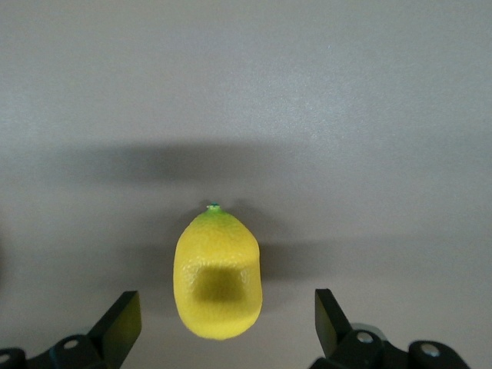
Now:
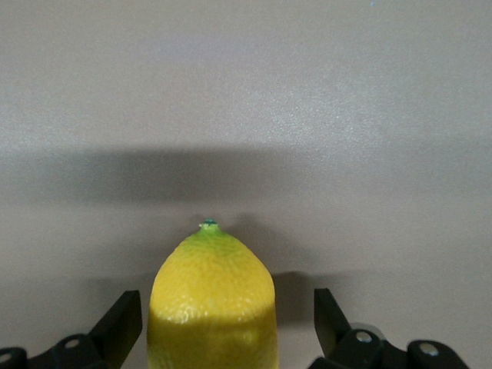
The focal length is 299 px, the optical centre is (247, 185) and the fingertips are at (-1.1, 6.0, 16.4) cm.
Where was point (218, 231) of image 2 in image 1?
[220, 211]
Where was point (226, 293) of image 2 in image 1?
[225, 249]
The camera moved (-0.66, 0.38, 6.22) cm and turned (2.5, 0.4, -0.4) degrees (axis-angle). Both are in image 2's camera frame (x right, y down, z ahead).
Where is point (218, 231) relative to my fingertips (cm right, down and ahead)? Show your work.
Same point in image 1: (220, 211)
Lens distortion: small
Corrected for the turn = (220, 211) rotated by (-2.5, -0.4, 0.4) degrees = (218, 224)
Shift in y = 224 - 231 = -7 px, too small to triangulate
Estimated depth ≈ 15.3 cm
Right of the camera = (x - centre x) × depth / focal length = (218 - 247) × 15.3 / 299 = -1.5 cm
Down from the camera = (y - centre y) × depth / focal length = (231 - 185) × 15.3 / 299 = 2.4 cm
From the fingertips = (right, down, depth) - fingertips = (-1.5, 2.4, 15.3) - (-1.1, 6.0, 16.4) = (-0.4, -3.6, -1.1) cm
Between the fingers? no
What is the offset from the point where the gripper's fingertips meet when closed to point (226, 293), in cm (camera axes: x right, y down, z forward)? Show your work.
Same point in image 1: (225, 249)
Lens distortion: small
Corrected for the turn = (225, 249) rotated by (-2.5, -0.4, 0.4) degrees = (222, 263)
Shift in y = 263 - 293 = -30 px
Pixels from centre = 263 - 185 = 78 px
Depth = (focal length × move down - pixels from centre × move ahead) / shift = (299 × 0.38 - 78 × 6.22) / (-30) = (113.62 - 485.16) / (-30) = -371.54 / (-30) = 12.4 cm
Right of the camera = (x - centre x) × depth / focal length = (226 - 247) × 12.4 / 299 = -0.9 cm
Down from the camera = (y - centre y) × depth / focal length = (293 - 185) × 12.4 / 299 = 4.5 cm
From the fingertips = (right, down, depth) - fingertips = (-0.9, 4.5, 12.4) - (-1.1, 6.0, 16.4) = (0.2, -1.5, -4.0) cm
Between the fingers? no
